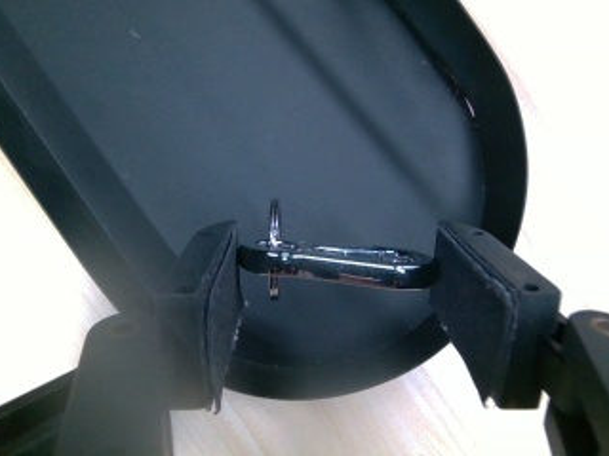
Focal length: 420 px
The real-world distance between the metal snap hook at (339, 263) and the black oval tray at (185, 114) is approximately 4 in.
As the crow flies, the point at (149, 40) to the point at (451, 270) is 6 in.
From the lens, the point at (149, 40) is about 6 in away.
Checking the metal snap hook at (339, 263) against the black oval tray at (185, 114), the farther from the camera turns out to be the black oval tray.
